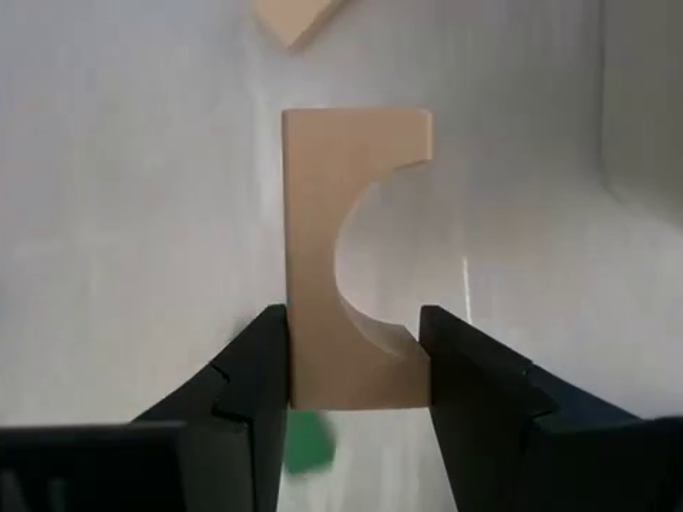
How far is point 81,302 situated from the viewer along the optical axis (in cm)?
23.7

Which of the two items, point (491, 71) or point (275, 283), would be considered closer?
point (491, 71)

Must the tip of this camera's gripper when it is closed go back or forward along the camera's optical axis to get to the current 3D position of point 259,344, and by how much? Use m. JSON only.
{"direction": "back", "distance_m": 0.027}

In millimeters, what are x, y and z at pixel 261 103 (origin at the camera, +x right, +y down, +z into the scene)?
(-36, -69, 208)

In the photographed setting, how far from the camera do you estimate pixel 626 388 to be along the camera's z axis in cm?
22.2

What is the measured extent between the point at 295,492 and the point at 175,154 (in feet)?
0.615

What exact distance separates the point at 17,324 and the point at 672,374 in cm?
32.9

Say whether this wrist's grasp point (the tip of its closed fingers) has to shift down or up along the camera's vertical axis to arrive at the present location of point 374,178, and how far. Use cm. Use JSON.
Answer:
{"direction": "up", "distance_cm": 3.4}

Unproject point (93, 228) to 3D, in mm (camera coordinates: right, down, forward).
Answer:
(-125, -14, 228)

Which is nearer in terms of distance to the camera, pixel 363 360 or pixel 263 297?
pixel 363 360

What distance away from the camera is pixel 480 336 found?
0.296 ft

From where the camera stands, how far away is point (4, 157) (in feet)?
0.735

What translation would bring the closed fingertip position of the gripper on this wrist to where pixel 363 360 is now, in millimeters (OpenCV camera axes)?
(-1, 4, -12)

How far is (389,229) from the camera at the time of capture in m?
0.216

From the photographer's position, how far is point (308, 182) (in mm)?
93

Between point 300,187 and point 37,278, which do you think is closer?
point 300,187

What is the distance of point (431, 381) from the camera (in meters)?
0.097

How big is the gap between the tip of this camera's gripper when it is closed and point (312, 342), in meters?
0.018

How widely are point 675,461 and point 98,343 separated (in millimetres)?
256

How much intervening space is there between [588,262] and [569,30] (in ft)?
0.321

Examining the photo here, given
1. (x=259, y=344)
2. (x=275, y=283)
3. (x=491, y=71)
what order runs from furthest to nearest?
(x=275, y=283) > (x=491, y=71) > (x=259, y=344)

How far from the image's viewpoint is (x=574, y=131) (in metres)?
0.199

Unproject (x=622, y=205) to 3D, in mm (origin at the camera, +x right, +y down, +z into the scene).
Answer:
(121, -22, 205)

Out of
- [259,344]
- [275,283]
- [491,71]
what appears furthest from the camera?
[275,283]

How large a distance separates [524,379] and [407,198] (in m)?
0.146

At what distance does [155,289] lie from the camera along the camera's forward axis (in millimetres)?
232

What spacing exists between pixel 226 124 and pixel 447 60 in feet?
0.330
